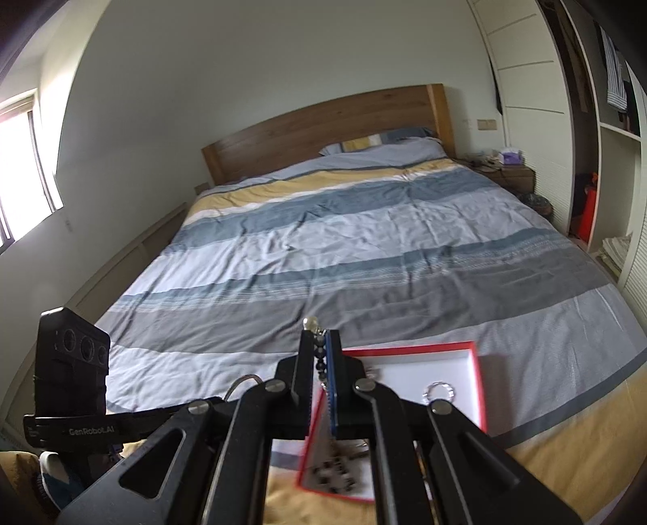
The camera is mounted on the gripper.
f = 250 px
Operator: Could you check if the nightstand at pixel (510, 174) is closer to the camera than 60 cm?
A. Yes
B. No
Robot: B.
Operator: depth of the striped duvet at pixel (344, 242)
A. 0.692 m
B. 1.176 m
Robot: A.
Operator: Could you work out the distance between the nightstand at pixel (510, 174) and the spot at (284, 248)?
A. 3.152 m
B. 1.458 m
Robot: B.
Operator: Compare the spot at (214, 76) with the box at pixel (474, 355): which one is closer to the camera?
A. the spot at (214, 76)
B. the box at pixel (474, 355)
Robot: B.
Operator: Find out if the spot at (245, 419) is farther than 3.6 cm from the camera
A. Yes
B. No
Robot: A.
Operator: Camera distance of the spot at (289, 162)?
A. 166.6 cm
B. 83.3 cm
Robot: A.
